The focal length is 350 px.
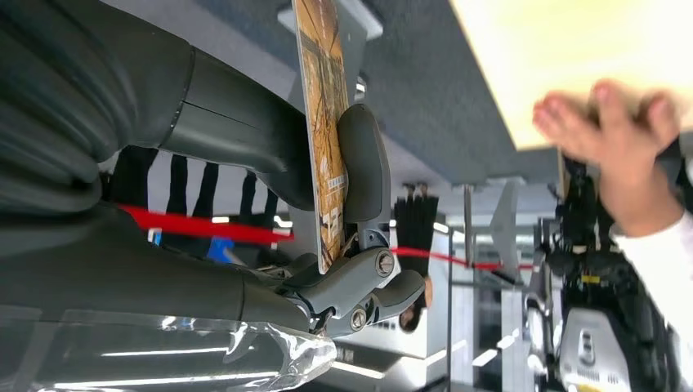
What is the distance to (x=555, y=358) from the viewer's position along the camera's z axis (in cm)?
151.3

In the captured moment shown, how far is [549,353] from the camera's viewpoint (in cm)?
155.9

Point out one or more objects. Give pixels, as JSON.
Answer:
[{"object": "card", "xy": [323, 131]}]
